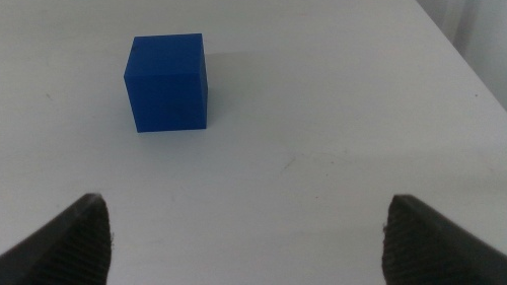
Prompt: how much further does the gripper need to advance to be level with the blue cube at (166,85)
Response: approximately 190 mm

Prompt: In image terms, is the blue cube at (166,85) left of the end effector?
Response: yes

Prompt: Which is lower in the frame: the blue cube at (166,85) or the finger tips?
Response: the finger tips

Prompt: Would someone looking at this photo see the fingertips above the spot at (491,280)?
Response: yes

